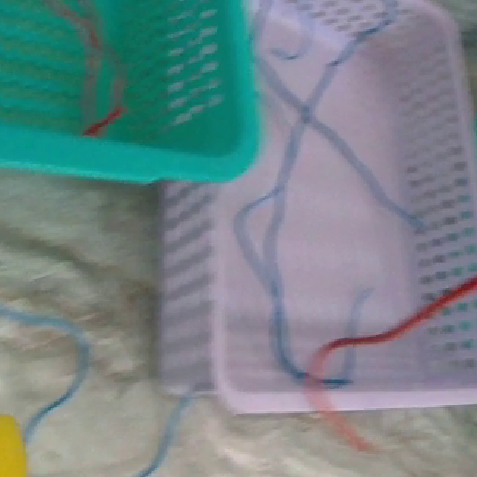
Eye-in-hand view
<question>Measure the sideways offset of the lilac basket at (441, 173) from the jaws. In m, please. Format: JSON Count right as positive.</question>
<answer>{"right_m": 0.110}</answer>
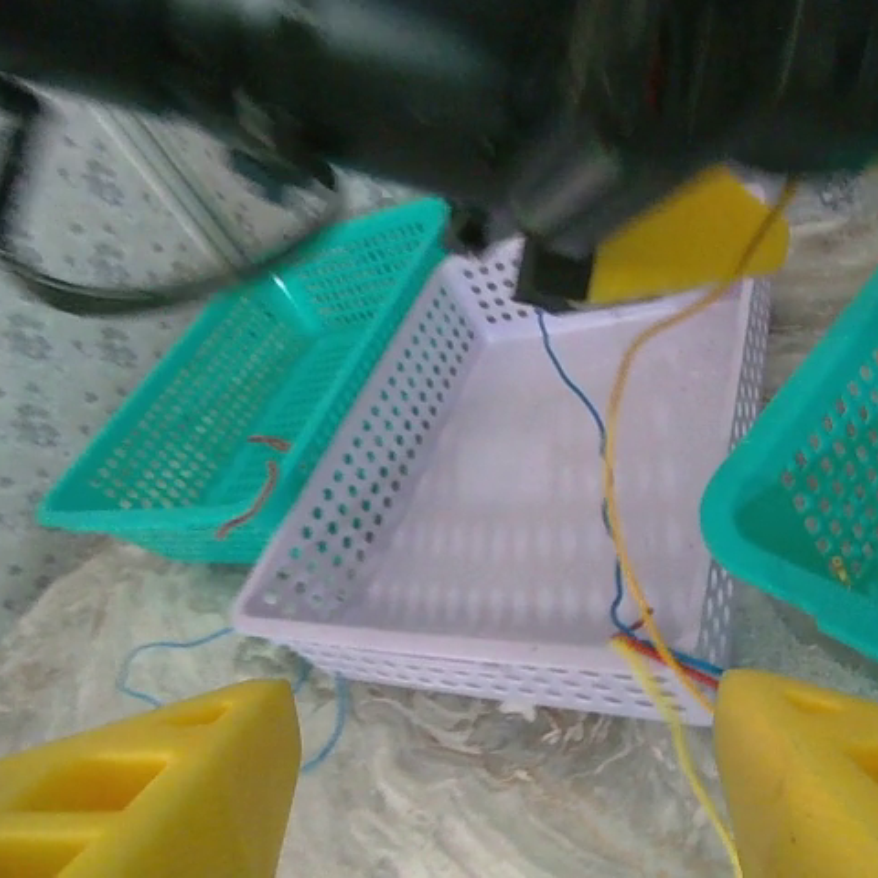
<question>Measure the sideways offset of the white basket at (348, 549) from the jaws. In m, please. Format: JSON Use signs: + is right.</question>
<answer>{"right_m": -0.095}</answer>
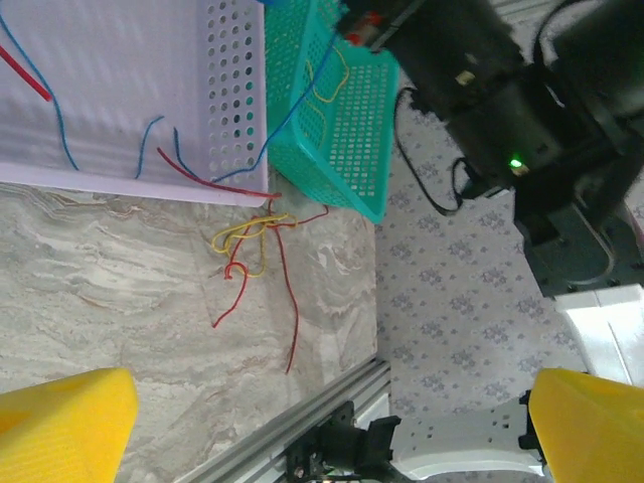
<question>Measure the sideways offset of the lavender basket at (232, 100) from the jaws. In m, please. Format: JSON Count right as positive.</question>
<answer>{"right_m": -0.099}</answer>
